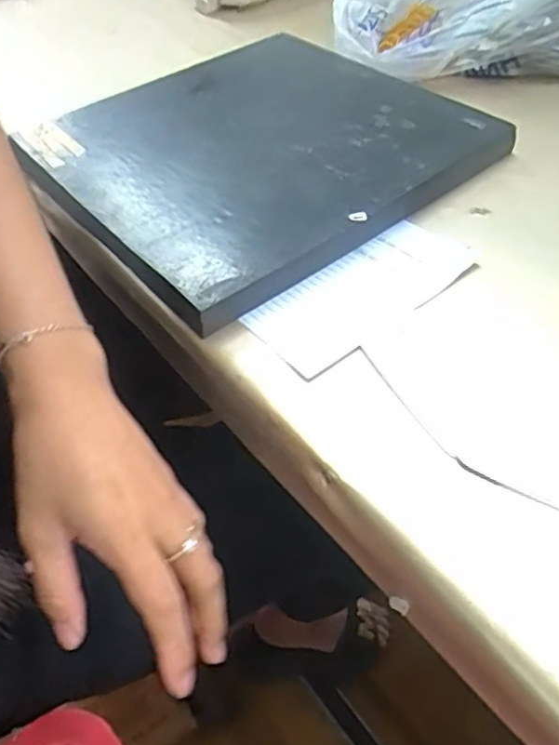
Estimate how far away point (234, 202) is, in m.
0.51
